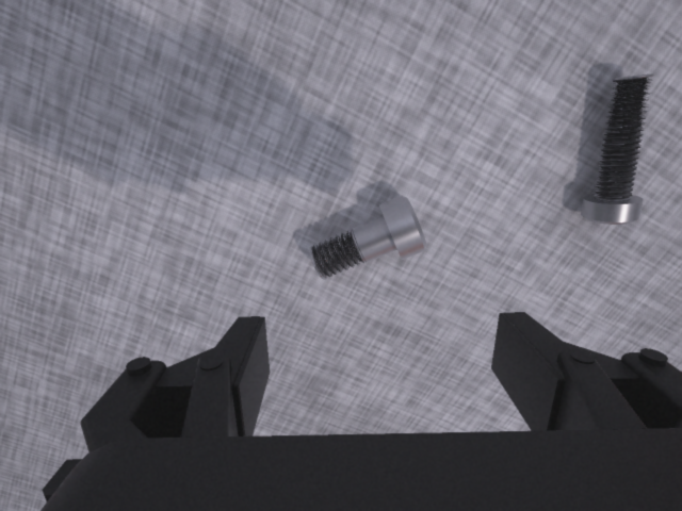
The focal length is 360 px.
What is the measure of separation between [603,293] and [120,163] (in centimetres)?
28.4

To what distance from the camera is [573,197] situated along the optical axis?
0.648 ft

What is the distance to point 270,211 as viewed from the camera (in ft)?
0.657

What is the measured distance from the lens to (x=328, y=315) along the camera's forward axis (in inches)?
8.82

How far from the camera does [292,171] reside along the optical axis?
193 millimetres

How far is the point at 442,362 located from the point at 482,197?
109 millimetres

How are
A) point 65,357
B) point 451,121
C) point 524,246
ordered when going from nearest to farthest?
point 451,121, point 524,246, point 65,357

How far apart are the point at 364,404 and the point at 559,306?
14.0cm

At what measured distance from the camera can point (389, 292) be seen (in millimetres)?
218

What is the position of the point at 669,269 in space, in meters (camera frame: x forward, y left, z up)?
(0.213, -0.193, -0.008)

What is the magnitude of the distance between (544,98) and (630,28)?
0.149 feet

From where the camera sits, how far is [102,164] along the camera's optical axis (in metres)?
0.191

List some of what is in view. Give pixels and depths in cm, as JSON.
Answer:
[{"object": "bolt", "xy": [372, 240], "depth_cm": 18.0}]

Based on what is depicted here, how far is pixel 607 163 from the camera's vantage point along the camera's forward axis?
17.8cm

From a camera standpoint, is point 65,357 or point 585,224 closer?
point 585,224

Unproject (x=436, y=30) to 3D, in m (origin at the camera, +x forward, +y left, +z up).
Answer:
(0.169, -0.044, 0.105)

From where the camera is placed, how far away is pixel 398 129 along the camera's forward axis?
18.5 centimetres
